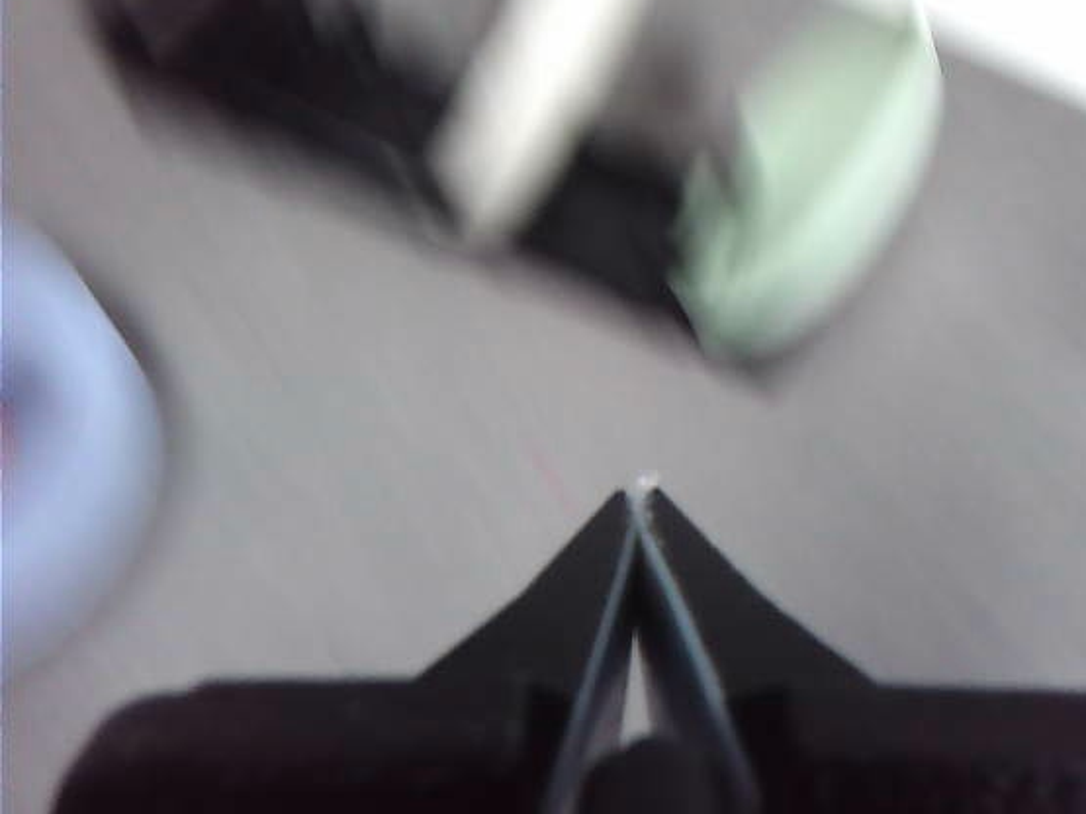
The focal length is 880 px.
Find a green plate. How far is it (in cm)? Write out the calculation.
Pixel: (803, 190)
Opposite edges: (700, 344), (918, 8)
Span in the image = √((918 − 700)² + (344 − 8)²) = 401 px
Actual span ≈ 21.9 cm
Depth = focal length × actual span ÷ span in the image = 880 × 21.9 ÷ 401 = 48.1 cm
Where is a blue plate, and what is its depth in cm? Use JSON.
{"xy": [59, 464], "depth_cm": 41.2}
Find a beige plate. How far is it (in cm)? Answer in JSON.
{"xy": [539, 51], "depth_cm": 38.6}
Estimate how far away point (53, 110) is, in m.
0.50
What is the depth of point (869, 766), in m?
0.05
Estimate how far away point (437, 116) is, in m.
0.56
